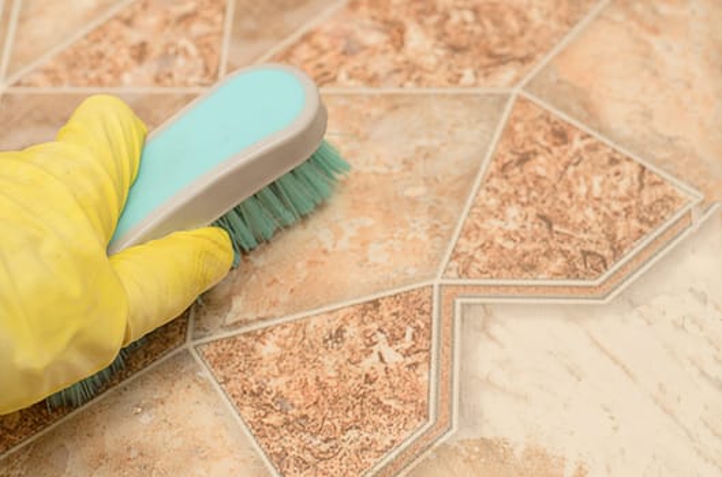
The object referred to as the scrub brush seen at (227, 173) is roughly 0.180 m long.
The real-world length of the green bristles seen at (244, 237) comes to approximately 0.175 m.
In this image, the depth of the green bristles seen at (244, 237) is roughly 0.622 m.
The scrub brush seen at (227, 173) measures 0.069 m across.
